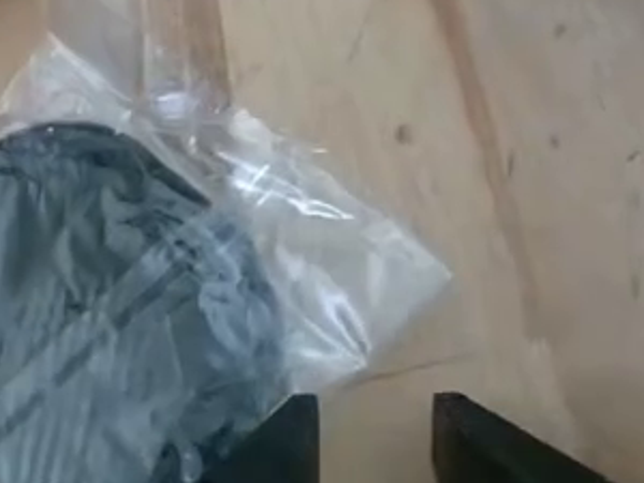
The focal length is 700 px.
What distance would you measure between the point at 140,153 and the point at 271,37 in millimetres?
36

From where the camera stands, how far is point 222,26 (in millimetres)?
152

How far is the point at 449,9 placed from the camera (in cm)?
13.4

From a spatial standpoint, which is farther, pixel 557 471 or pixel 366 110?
pixel 366 110

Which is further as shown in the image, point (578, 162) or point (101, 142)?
point (101, 142)

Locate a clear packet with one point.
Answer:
(101, 320)

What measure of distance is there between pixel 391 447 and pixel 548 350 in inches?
1.14

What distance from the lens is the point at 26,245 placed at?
142 millimetres

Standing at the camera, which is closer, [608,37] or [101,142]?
[608,37]

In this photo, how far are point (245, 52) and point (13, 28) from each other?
69 millimetres

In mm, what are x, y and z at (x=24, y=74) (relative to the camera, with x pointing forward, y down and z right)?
(169, -40, -72)

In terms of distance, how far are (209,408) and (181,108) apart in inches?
2.55

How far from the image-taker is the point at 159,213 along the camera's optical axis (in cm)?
13.4

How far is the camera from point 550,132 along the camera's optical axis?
4.69 inches

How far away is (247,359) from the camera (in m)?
0.12

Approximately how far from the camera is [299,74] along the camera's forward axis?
0.462 ft

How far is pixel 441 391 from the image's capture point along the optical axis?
110 mm

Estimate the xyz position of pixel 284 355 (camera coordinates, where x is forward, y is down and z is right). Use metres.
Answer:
(0.121, 0.020, -0.007)
